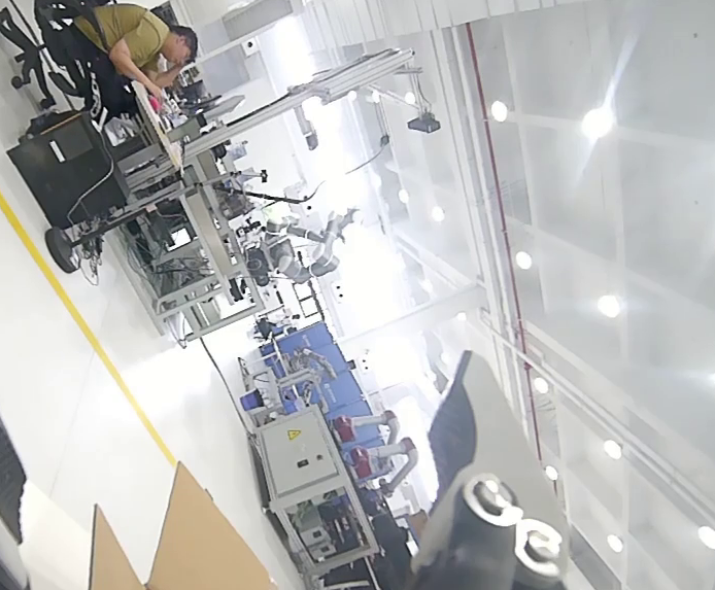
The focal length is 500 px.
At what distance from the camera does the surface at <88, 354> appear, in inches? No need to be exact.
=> about 92 in
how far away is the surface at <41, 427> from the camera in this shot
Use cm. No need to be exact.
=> about 166 cm
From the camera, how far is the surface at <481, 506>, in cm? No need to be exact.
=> about 10 cm
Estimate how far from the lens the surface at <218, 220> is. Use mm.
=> about 3426 mm
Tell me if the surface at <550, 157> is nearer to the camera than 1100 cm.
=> yes
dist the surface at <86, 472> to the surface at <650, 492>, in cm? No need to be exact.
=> about 639 cm
